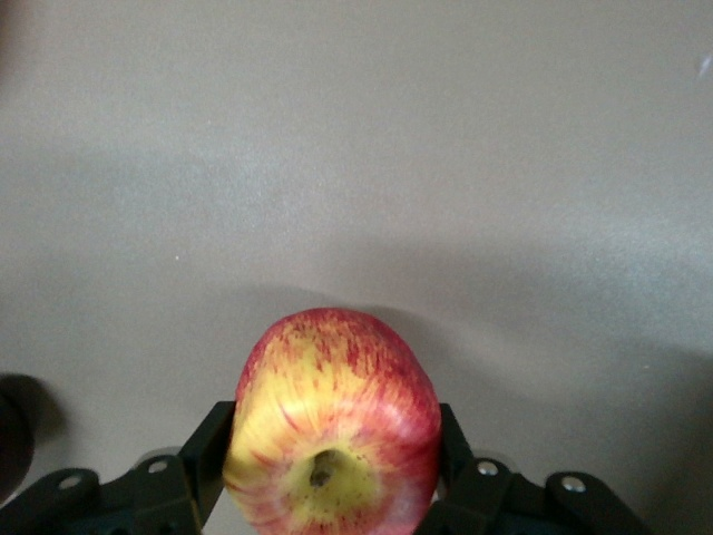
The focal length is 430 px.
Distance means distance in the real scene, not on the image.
Point <674, 297> lies at a distance from point <485, 303> of about 8 cm.
Point <25, 115> lies at a distance from point <468, 157> of about 20 cm.
Point <49, 61> lies at a distance from point <155, 430> of about 17 cm.
The camera sees point <674, 297> at a depth of 18 cm.
The distance from the camera to point <225, 307> is 19 cm.
The picture puts point <25, 115> at a depth of 19 cm.
Looking through the camera, point <155, 430> is about 20 cm away.
Relative to the camera, point <49, 61> sits at a depth of 19 cm.
